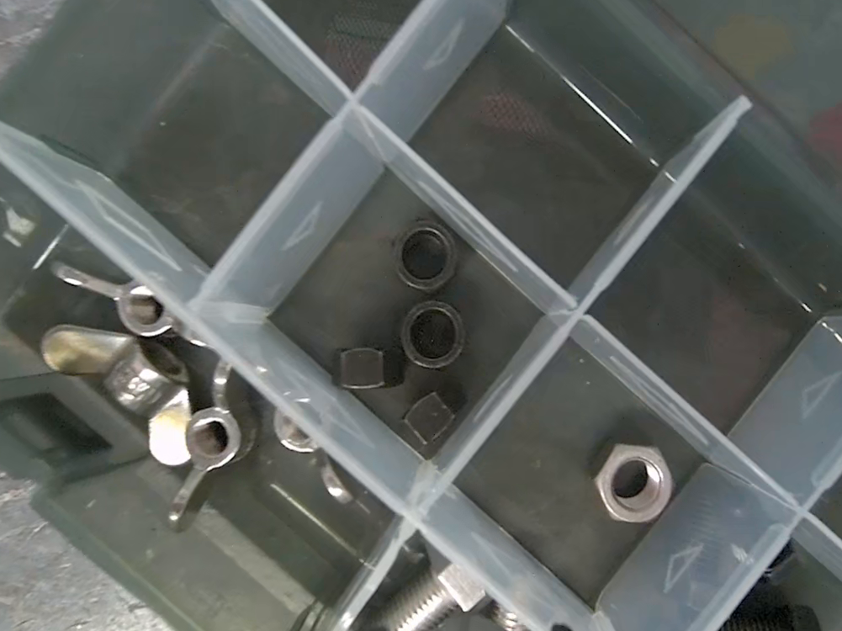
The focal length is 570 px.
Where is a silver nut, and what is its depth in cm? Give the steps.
Location: (633, 476)
Edges: (595, 483), (672, 483)
Span in the image = 672 − 595 = 77 px
Real span ≈ 2.5 cm
Distance from the camera = focal length × real span ÷ span in the image = 570 × 2.5 ÷ 77 = 18.5 cm
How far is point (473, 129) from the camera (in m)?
0.191
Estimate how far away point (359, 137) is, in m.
0.150
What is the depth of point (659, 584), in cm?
16.9
